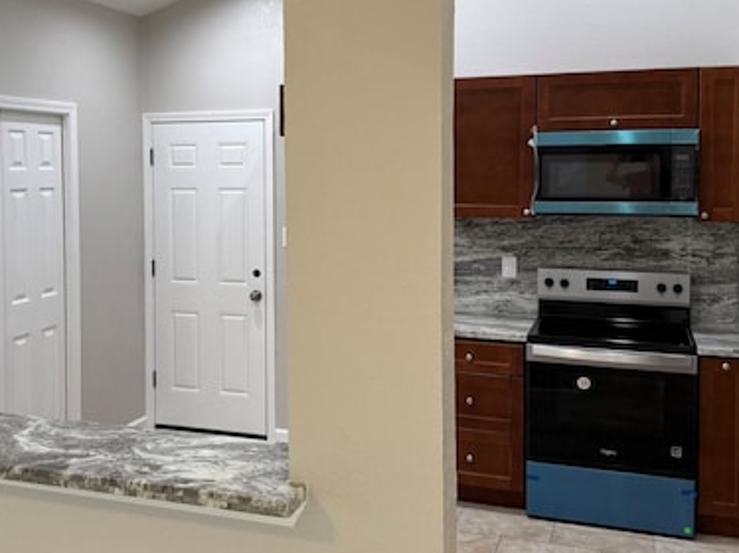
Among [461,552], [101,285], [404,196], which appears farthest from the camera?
[101,285]

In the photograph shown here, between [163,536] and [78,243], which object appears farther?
[78,243]

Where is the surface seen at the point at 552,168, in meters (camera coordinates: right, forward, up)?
(0.89, 4.28, 0.54)

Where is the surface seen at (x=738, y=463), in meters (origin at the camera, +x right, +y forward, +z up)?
(1.63, 4.06, -0.82)

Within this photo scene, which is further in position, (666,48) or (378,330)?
(666,48)

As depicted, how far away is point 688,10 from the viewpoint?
170 inches

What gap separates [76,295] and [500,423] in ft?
7.91

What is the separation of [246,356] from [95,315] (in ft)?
3.15

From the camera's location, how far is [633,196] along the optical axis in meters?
4.19

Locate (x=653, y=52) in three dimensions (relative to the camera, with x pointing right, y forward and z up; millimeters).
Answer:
(1425, 4390, 1138)

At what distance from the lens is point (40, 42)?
169 inches

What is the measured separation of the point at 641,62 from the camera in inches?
174

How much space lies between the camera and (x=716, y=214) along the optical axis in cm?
414

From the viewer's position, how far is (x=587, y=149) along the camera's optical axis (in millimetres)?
4222

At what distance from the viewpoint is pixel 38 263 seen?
4.44m

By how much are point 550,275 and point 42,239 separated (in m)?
2.72

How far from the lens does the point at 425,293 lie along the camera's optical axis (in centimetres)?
158

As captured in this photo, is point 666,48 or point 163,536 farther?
point 666,48

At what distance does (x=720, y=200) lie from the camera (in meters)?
4.14

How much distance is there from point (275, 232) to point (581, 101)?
194 cm

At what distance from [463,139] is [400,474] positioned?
303 centimetres

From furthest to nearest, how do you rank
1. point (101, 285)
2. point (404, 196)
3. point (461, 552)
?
point (101, 285), point (461, 552), point (404, 196)

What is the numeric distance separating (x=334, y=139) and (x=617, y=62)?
128 inches
